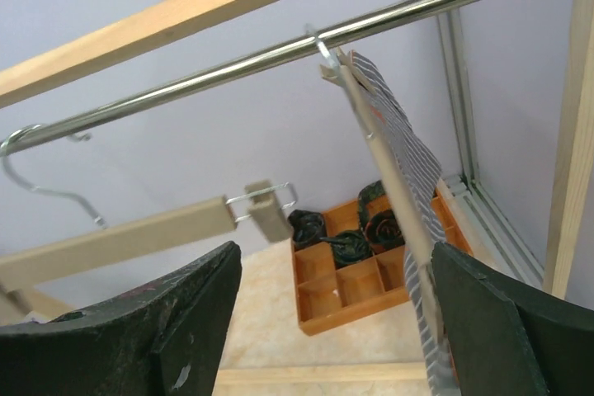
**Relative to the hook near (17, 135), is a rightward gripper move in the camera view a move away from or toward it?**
away from

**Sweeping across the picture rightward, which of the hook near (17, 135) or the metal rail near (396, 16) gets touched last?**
the metal rail

